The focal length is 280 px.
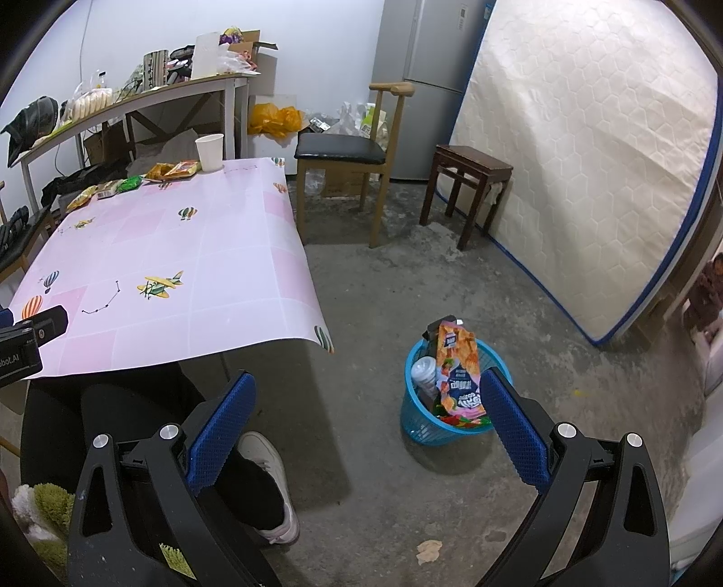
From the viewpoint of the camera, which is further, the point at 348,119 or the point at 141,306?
the point at 348,119

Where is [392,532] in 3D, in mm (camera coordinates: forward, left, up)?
(455, -49, -528)

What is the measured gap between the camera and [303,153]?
85.8cm

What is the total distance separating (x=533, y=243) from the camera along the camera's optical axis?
119.6 centimetres

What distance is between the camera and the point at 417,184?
6.149 ft

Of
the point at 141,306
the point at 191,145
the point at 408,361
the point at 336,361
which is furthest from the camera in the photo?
the point at 191,145

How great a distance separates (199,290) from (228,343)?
8.8 centimetres

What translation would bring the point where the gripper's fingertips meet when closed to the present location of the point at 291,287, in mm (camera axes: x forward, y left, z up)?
(167, 87, 47)

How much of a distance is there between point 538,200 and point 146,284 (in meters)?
1.458

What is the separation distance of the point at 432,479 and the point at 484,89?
6.070ft

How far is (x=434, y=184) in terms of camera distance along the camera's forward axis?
125.3 cm

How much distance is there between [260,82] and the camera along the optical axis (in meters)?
1.487

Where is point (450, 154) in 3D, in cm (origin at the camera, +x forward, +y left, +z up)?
(109.2, -35.8, 63.9)

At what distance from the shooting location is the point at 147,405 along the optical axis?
0.203m

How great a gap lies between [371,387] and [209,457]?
0.699 metres

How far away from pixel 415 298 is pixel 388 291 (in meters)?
0.105

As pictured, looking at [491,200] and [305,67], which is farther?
[305,67]

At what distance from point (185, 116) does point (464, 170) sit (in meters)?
1.704

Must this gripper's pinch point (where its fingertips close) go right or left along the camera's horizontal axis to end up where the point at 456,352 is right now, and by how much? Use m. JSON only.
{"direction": "right", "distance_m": 0.178}

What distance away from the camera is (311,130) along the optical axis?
161.8cm

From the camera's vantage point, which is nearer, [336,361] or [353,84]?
[336,361]

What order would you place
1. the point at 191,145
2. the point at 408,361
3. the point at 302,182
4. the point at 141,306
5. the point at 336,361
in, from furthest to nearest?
the point at 191,145, the point at 302,182, the point at 336,361, the point at 408,361, the point at 141,306

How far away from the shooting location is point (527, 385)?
2.602 ft

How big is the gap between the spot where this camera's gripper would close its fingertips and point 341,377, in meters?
0.643

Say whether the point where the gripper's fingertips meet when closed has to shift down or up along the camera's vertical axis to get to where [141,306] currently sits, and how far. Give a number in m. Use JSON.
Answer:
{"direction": "up", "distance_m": 0.026}

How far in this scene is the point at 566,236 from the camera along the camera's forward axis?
102.1cm

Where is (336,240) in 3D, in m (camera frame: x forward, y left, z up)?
(1.199, 0.149, 0.248)
